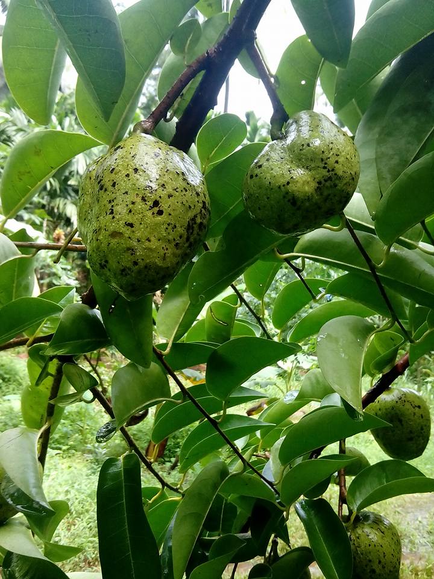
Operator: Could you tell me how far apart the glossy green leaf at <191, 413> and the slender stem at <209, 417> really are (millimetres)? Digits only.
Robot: 33
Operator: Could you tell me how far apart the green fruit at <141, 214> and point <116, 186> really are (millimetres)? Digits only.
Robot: 23
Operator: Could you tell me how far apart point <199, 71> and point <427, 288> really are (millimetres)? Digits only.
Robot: 212
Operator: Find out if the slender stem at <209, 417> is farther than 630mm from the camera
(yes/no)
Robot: No.
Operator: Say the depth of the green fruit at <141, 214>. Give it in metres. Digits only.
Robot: 0.318
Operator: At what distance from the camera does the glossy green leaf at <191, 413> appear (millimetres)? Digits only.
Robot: 505
